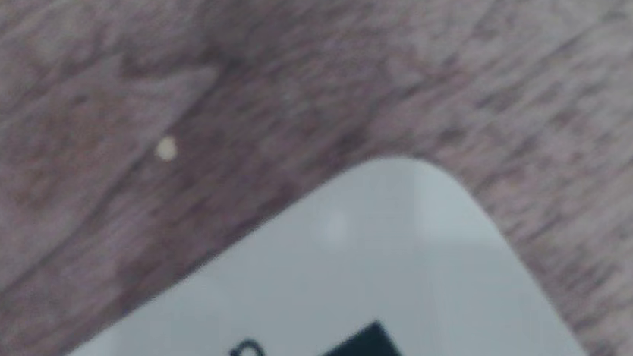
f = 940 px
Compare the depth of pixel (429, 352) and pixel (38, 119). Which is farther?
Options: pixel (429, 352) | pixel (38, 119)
pixel (38, 119)
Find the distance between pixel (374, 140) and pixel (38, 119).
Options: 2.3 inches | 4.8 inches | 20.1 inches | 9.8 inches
2.3 inches
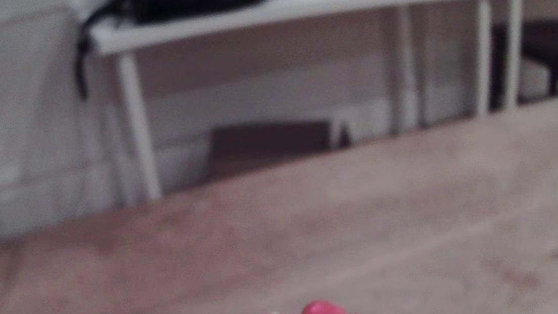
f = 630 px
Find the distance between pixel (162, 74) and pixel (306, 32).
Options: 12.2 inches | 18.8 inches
18.8 inches
